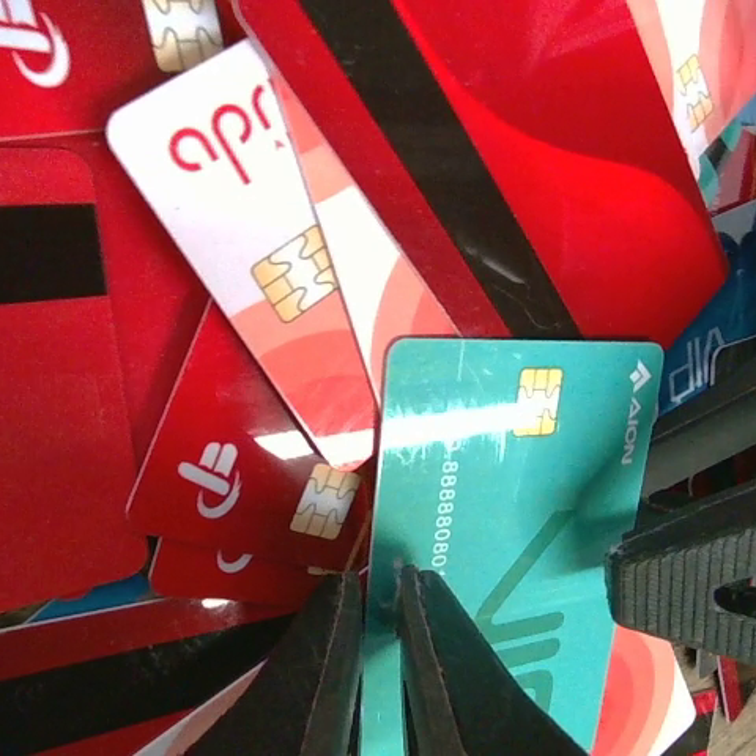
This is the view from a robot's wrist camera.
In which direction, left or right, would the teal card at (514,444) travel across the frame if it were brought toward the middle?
left
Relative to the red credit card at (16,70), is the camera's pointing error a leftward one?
no
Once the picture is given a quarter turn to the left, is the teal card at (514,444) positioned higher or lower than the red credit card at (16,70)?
higher
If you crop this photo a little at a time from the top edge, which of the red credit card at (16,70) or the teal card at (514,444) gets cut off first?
the red credit card
